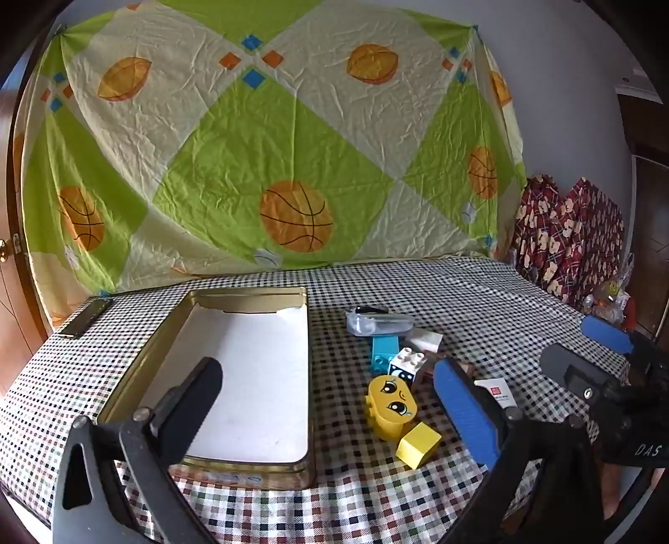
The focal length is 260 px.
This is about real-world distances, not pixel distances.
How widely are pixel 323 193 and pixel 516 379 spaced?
1.571 ft

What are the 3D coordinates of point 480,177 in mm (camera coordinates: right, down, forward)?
(438, -310, 587)

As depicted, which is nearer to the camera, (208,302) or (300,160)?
(208,302)

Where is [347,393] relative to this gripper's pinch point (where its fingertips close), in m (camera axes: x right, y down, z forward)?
(0.022, 0.080, 0.127)

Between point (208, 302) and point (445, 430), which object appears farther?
point (208, 302)

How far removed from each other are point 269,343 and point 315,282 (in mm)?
219

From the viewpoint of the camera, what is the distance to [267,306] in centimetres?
39.7

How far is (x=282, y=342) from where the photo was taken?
33.6 centimetres

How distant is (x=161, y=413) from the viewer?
2.48 inches

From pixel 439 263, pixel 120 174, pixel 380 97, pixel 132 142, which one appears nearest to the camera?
pixel 132 142

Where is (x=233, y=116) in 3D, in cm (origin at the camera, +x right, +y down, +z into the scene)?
(-18.1, -32.8, 39.2)

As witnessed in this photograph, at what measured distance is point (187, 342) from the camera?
31.4 centimetres

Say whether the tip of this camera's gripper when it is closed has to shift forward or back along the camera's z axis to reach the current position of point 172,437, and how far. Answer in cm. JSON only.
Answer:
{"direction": "back", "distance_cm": 6.9}

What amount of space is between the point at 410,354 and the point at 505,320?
256 millimetres

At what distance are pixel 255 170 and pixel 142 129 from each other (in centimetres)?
26.9

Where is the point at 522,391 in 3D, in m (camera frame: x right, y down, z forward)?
(0.238, 0.128, 0.224)

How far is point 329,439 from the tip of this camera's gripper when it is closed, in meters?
0.13

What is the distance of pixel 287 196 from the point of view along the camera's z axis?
490 mm

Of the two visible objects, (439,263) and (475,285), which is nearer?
(475,285)

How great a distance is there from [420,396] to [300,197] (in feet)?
1.39

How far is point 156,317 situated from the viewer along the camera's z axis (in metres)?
0.39

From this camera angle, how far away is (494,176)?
0.59m

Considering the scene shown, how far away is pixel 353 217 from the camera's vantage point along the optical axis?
0.55 meters

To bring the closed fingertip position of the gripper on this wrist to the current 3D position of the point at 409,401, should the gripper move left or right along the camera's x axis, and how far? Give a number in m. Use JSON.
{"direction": "right", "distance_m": 0.075}

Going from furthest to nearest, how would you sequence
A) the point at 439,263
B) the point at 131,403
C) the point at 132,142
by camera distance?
the point at 439,263 → the point at 132,142 → the point at 131,403

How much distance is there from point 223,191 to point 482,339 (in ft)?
1.73

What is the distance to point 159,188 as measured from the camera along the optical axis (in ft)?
1.34
